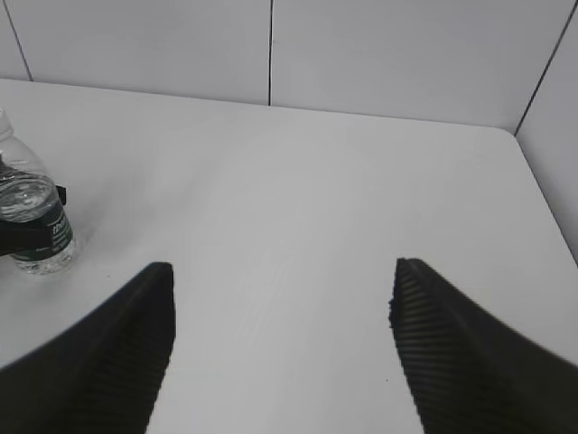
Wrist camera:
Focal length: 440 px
approach-axis distance from the jaw tips to the bottle at (x=29, y=193) ... 268mm.
the bottle at (x=29, y=193) left or right of hand ... Left.
the dark green label at (x=55, y=219) camera depth ... 426mm.
fingertip distance (the white cap at (x=4, y=122)) ... 340mm.
L/R offset from the fingertips to the dark green label at (x=55, y=219) ... Left: 215mm.
